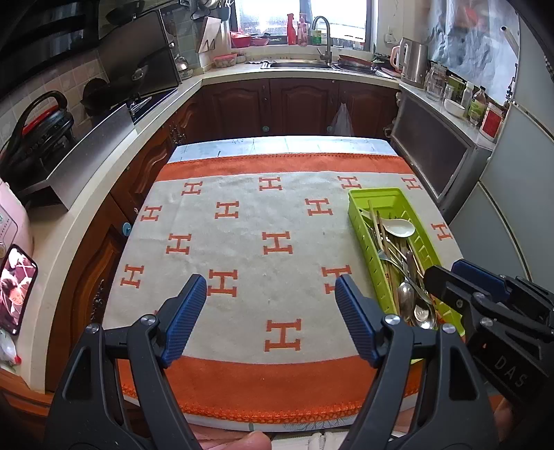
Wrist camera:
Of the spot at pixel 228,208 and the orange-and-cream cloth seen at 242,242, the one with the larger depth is the spot at pixel 228,208.
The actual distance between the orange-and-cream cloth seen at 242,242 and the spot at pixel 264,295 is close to 99 mm.
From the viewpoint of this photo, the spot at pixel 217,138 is 1146 mm away.
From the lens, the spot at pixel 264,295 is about 288 mm away.
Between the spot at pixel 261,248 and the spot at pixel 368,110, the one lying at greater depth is the spot at pixel 368,110.
